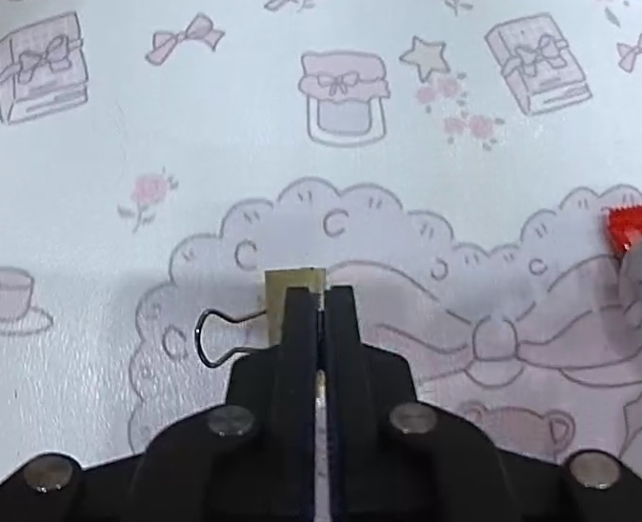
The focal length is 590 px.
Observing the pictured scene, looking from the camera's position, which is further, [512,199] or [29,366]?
[512,199]

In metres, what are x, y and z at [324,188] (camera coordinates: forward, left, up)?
(0.191, -0.001, 0.024)

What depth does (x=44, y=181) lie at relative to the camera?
0.599 feet

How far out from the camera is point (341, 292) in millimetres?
124

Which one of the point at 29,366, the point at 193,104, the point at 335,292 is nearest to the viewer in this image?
the point at 335,292

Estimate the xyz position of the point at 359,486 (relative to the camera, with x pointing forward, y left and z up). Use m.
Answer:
(0.077, -0.005, -0.031)

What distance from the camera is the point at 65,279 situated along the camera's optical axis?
6.97 inches

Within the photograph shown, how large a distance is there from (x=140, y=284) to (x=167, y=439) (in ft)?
0.35

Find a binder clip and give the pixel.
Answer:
[278, 282]

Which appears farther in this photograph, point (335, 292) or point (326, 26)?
point (326, 26)

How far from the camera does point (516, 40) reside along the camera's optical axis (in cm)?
21.1

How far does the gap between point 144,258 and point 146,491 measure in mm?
120

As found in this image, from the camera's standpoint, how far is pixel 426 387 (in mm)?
181

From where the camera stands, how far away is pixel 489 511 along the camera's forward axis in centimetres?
6.7

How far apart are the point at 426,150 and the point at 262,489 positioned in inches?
5.75

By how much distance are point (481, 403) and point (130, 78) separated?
162 millimetres

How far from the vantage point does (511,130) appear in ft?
0.66

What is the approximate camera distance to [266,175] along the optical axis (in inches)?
7.49
